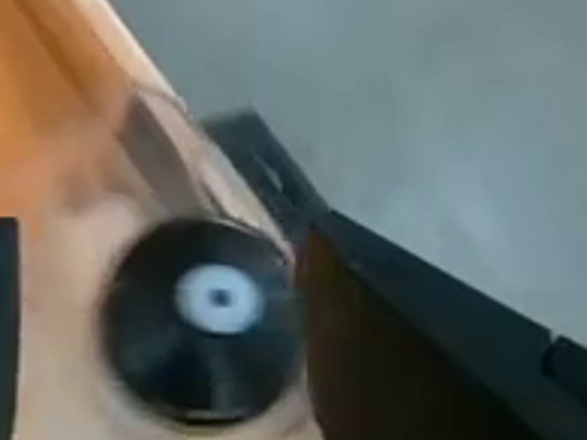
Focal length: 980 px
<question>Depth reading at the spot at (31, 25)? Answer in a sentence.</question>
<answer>The z-distance from the camera to the spot at (31, 25) is 0.543 metres.</answer>
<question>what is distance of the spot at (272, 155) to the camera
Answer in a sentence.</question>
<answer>The image puts the spot at (272, 155) at a depth of 0.930 metres.</answer>
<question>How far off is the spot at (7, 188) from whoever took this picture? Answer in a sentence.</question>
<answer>The spot at (7, 188) is at a depth of 0.512 metres.</answer>
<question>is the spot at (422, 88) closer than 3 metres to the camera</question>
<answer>Yep</answer>
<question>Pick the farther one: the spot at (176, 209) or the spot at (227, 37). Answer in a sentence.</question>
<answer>As for the spot at (176, 209) and the spot at (227, 37), the farther away is the spot at (227, 37).</answer>
